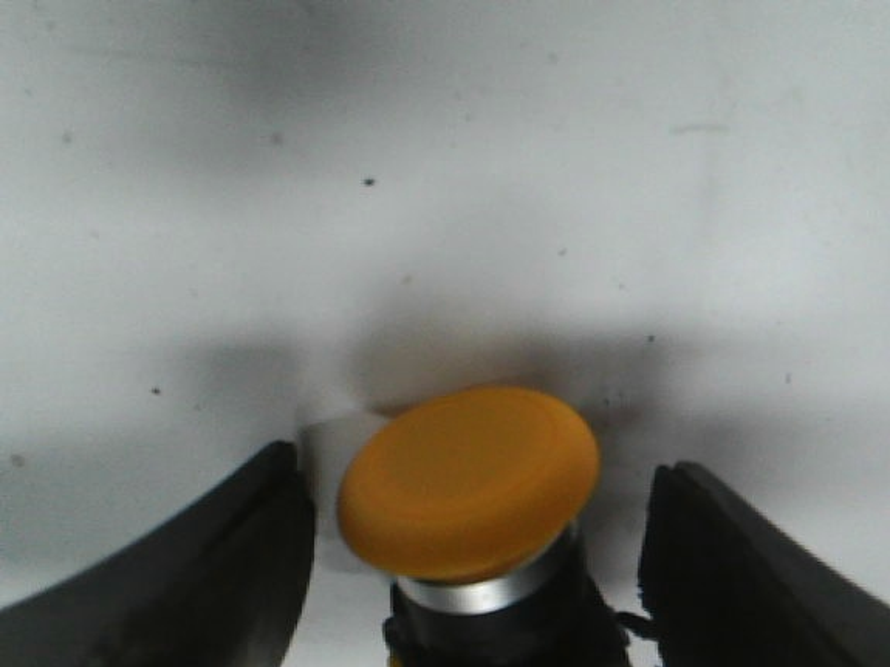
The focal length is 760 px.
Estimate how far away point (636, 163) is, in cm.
12.1
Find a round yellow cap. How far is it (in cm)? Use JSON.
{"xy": [466, 486], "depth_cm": 10.1}
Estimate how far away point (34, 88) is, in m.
0.099
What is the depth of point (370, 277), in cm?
11.7
